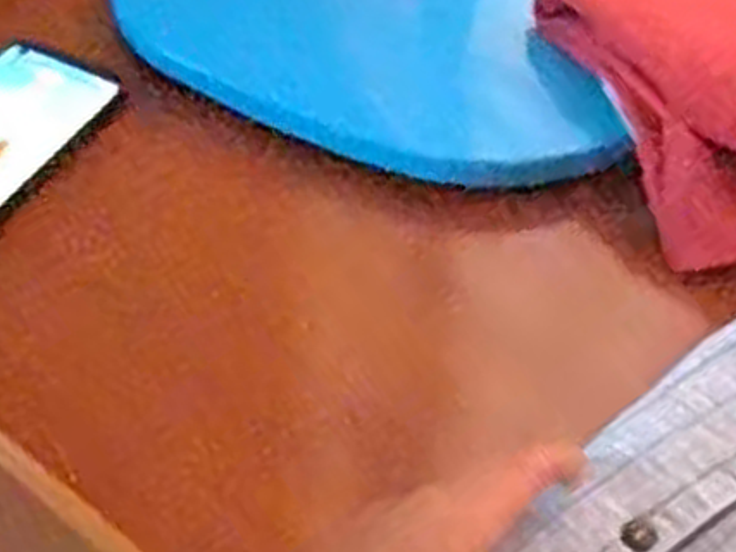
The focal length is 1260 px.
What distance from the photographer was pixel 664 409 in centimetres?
45.9

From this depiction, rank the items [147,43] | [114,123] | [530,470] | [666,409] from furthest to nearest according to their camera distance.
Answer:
[147,43]
[114,123]
[666,409]
[530,470]

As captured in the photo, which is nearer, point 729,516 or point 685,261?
point 729,516

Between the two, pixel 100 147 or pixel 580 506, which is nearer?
pixel 580 506

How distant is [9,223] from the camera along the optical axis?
0.55m

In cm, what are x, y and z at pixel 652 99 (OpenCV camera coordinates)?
(12.1, -7.5, 54.8)

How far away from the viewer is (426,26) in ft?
2.39

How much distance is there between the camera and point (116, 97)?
598 mm

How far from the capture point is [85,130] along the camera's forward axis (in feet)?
1.93

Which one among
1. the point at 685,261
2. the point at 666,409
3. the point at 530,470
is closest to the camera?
the point at 530,470

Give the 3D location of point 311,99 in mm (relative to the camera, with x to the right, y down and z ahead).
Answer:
(-32, -98, 698)

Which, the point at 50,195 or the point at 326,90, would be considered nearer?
the point at 50,195

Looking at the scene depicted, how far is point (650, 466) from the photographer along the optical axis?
43.6 cm

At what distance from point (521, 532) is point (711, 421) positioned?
0.271ft

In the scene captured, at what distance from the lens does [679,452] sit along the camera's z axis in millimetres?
441

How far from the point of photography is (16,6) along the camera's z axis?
68.8cm

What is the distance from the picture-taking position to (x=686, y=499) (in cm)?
43.2

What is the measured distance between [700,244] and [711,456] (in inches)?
4.67

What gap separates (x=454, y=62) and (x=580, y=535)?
374 millimetres

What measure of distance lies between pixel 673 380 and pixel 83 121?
0.965ft

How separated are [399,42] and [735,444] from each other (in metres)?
0.35

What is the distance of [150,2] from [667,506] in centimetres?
38.0

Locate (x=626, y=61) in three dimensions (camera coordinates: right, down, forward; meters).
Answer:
(0.112, -0.093, 0.558)
